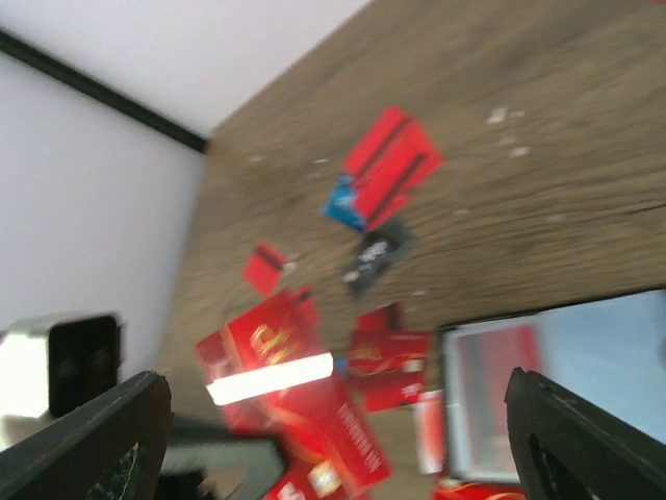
<question>Drawing a vertical line through the dark grey VIP card near x=385, y=245, how many of the red VIP card near x=264, y=268 and the dark grey VIP card near x=385, y=245 lie strictly to its right in the picture: none or one?</question>
<answer>none</answer>
<question>Looking at a see-through print of this image from behind, is the dark grey VIP card near x=385, y=245 to the right or left of the red VIP card near x=264, y=268?</question>
<answer>left</answer>
